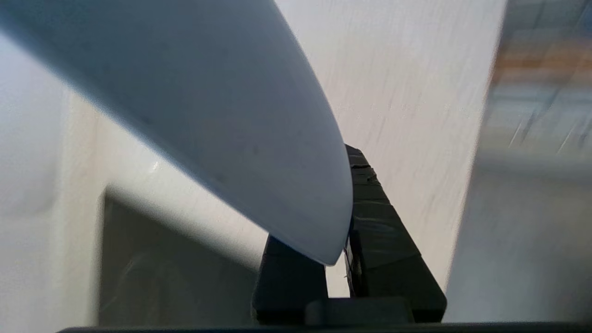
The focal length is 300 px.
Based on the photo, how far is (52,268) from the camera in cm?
58.6

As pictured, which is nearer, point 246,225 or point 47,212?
point 246,225

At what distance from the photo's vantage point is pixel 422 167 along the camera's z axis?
9.82 inches

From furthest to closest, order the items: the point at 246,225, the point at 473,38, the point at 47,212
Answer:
the point at 47,212 → the point at 246,225 → the point at 473,38

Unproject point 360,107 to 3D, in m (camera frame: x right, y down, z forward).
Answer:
(0.061, -0.056, 0.277)

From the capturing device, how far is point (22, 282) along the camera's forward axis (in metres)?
0.576

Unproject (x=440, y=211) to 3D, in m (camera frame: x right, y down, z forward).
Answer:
(0.120, 0.036, 0.246)

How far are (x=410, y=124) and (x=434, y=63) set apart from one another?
1.99 inches

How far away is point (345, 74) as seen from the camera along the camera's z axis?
0.285 metres

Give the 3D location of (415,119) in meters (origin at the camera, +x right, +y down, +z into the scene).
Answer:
(0.100, -0.040, 0.250)

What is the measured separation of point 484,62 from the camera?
0.220 meters

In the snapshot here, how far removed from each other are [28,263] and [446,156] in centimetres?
74.3

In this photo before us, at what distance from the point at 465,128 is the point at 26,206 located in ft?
2.395

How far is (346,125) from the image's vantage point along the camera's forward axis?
0.941ft

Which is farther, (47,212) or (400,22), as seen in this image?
(47,212)

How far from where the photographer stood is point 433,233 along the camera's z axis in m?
0.251

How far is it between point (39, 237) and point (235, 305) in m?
0.467

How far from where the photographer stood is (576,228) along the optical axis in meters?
0.747

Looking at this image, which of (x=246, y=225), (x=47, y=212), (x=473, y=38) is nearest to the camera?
(x=473, y=38)

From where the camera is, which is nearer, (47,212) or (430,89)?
(430,89)

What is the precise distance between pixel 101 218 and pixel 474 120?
0.596 m

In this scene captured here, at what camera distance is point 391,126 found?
0.859ft

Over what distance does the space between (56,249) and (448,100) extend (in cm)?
71.3
